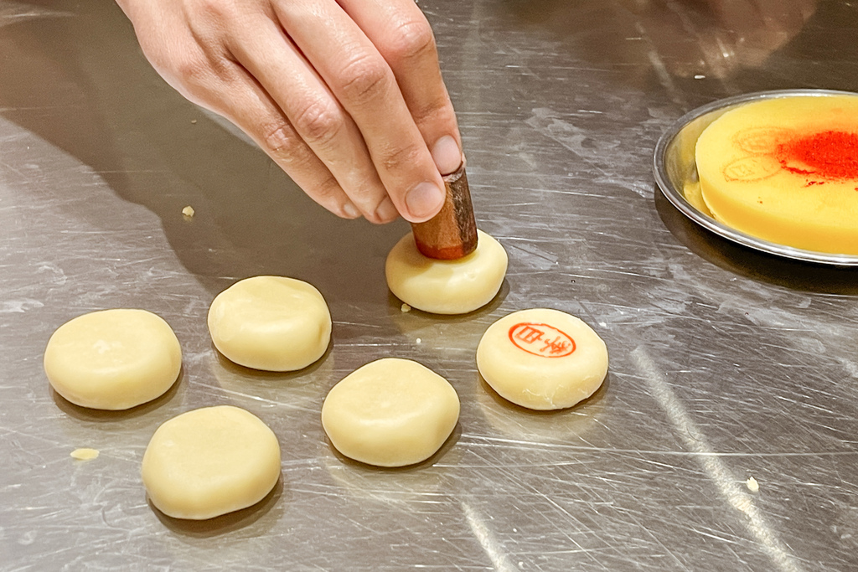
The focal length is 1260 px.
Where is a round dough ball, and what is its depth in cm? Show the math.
Pixel: (113, 358)
Edge pixels: (44, 365), (180, 353)
Size in pixels = √((180 − 44)² + (365 − 353)²) = 137 px
Physical size ≈ 5.1 cm
Distance = focal length × physical size ÷ size in pixels = 1260 × 5.1 ÷ 137 = 46.9 cm
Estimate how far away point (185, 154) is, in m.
0.610
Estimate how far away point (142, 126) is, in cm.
63.1
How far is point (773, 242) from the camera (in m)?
0.532
